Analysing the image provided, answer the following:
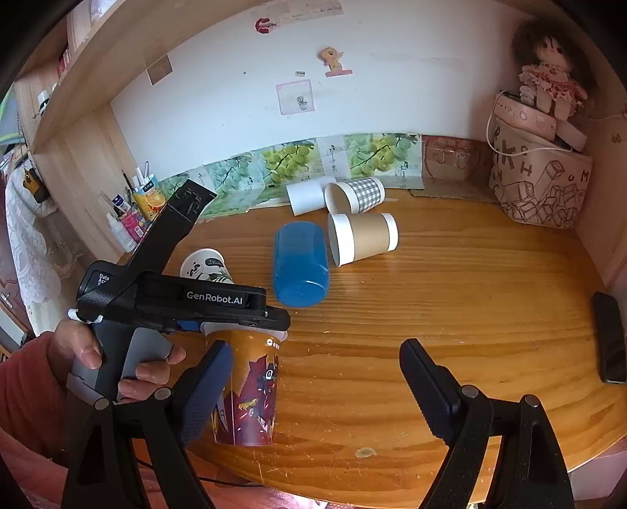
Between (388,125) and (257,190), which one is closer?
(388,125)

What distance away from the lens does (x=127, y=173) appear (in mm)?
519

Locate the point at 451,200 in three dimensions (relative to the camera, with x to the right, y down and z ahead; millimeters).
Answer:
(249, -140, 387)

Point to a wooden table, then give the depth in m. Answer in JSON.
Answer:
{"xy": [451, 313], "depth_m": 0.249}

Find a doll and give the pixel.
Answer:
(548,78)

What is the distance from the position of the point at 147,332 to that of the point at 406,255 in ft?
1.02

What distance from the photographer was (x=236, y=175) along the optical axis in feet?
1.78

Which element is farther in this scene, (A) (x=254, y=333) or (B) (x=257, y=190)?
(B) (x=257, y=190)

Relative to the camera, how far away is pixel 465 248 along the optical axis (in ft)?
1.01

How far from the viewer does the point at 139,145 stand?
492 millimetres

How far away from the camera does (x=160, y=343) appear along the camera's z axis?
0.14m

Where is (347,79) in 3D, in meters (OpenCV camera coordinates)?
(0.056, -0.359, 0.334)

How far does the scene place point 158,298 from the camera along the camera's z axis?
0.12 m

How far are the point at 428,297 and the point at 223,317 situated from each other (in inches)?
9.19

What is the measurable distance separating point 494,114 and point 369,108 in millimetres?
250

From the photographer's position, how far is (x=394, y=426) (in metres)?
0.19

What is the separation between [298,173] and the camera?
0.52 m

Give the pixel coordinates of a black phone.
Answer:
(609,336)

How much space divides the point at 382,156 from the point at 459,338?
38.0cm

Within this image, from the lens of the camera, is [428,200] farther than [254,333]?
Yes
